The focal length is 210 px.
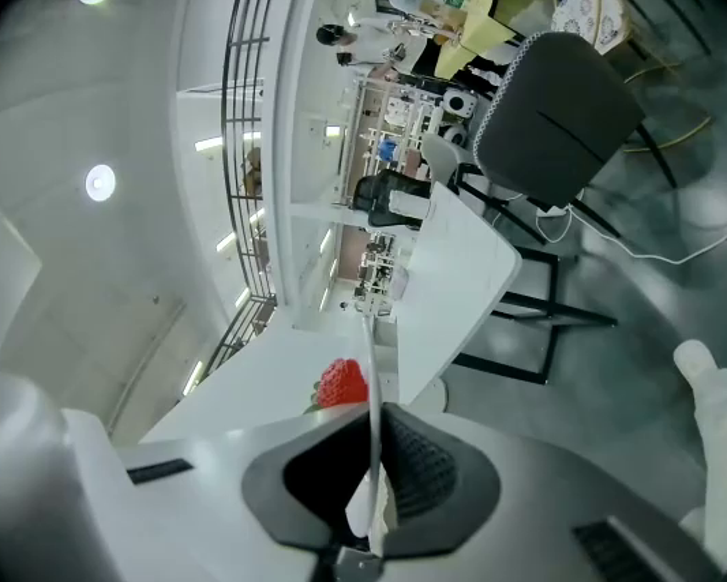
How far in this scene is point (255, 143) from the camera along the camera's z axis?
9.991 feet

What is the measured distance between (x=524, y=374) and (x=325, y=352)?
2.117 meters

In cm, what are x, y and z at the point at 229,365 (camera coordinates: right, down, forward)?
(-157.1, 85.3, 209.7)

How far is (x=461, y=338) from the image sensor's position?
41.5 centimetres

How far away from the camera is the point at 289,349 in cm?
240.3

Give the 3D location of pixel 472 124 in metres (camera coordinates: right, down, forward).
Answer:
(1.426, -2.279, 2.153)

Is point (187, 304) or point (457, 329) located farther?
point (187, 304)

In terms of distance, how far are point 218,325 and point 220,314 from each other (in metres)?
0.463

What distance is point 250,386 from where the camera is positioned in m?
1.970

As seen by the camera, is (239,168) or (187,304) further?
(187,304)

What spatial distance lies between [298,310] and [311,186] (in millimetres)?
2978

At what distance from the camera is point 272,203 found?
3272 mm

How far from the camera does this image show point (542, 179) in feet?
1.270

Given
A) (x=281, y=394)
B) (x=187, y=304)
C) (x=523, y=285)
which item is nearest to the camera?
(x=523, y=285)

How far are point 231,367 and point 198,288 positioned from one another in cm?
434.7

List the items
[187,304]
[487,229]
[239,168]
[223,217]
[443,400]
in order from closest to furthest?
[487,229] < [443,400] < [239,168] < [187,304] < [223,217]

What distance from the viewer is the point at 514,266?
0.290m

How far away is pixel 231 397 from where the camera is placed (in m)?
1.836

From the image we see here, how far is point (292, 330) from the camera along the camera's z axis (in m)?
2.640

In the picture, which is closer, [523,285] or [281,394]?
[523,285]

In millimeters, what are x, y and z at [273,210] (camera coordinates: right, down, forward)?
(-1575, -1412, 3364)

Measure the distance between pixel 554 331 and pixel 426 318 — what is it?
0.725m

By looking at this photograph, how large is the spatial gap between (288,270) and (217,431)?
10.780ft
